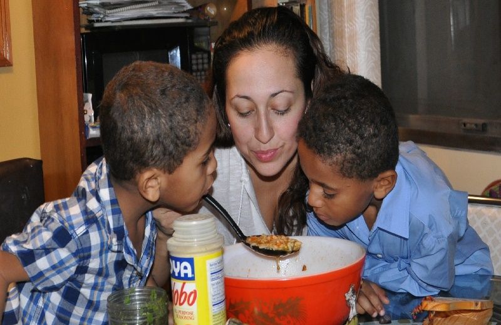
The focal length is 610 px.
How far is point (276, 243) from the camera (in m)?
1.060
